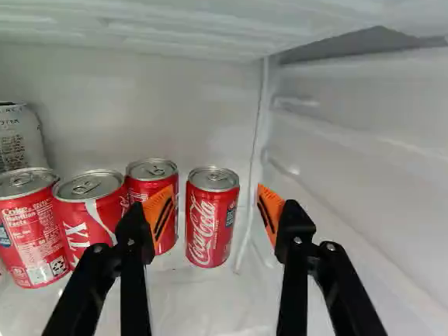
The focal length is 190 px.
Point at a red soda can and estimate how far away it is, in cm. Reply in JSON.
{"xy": [15, 198], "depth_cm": 13.9}
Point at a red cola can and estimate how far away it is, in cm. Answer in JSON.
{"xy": [212, 188], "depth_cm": 17.9}
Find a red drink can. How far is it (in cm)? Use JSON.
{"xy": [150, 176], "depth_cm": 19.0}
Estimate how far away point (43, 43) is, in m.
0.20
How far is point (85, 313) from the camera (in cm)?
8.8
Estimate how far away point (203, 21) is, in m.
0.10
